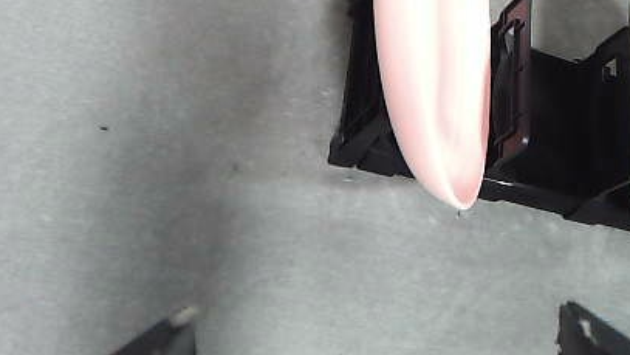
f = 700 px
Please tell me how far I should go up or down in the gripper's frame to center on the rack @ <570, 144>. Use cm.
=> The gripper should go 9.1 centimetres down.
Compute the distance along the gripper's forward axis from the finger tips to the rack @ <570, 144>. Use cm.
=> It's 35.8 centimetres.
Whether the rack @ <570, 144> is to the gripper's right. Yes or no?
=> yes
